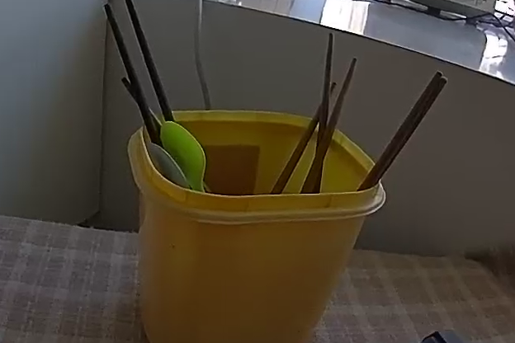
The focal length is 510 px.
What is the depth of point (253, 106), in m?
0.539
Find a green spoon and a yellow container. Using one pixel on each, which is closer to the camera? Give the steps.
Green spoon: at (177, 140), depth ≈ 30.0 cm
Yellow container: at (240, 270), depth ≈ 27.1 cm
Comparison: 27.1 < 30.0
Answer: yellow container
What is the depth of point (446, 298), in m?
0.411
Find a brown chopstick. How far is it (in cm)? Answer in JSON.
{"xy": [424, 103], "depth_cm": 24.2}
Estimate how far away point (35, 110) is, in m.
0.532
